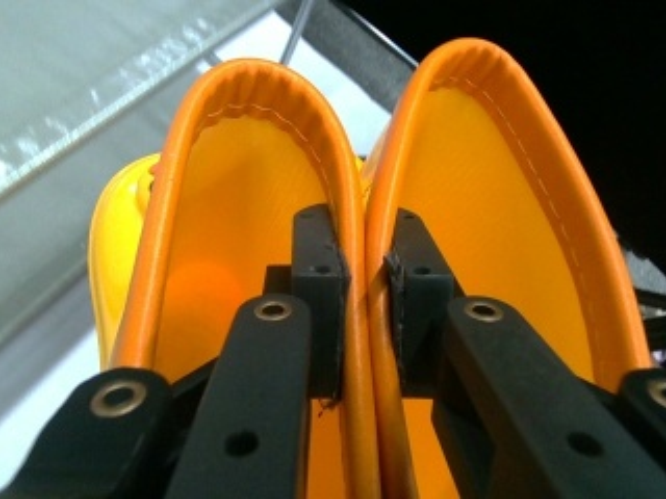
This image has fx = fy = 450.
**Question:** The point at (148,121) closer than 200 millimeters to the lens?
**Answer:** No.

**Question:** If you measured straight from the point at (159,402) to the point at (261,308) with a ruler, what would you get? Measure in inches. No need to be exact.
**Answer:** 1 inch.

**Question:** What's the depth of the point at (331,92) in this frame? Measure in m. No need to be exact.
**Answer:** 0.59 meters.

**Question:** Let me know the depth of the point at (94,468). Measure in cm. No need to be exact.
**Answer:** 5 centimeters.

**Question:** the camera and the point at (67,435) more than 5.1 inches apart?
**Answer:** No.

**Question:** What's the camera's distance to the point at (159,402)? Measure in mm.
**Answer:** 60 millimeters.

